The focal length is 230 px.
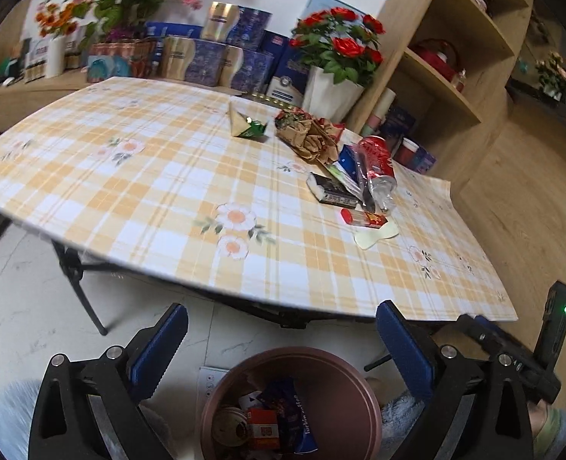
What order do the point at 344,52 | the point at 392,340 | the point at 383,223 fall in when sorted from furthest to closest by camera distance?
the point at 344,52 > the point at 383,223 > the point at 392,340

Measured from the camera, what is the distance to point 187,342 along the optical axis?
1.797ft

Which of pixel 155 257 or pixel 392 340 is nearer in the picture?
pixel 392 340

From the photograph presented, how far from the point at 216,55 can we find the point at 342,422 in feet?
3.37

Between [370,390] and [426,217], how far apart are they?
1.216ft

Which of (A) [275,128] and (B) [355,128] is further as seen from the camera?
(B) [355,128]

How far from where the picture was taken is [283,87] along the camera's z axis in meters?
0.79

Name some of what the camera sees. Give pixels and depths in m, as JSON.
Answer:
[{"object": "red can", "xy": [375, 156], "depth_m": 0.379}, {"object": "bin", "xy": [339, 401], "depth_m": 0.315}, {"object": "crumpled brown bag", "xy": [312, 140], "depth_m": 0.356}, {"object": "counter", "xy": [167, 195], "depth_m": 0.204}]

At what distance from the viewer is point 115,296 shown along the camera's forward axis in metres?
0.54

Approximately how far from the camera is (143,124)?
287 mm

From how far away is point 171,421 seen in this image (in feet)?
1.23

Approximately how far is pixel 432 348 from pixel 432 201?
0.66 m

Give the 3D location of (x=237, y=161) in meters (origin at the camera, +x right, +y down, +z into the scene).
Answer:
(-0.060, -0.090, 0.295)

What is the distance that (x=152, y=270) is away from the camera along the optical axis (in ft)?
0.48

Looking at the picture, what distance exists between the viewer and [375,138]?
0.38 m

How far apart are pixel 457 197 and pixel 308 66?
787mm

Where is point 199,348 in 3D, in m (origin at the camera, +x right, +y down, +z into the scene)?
(-0.225, 0.319, 0.550)

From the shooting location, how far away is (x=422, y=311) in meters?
0.23
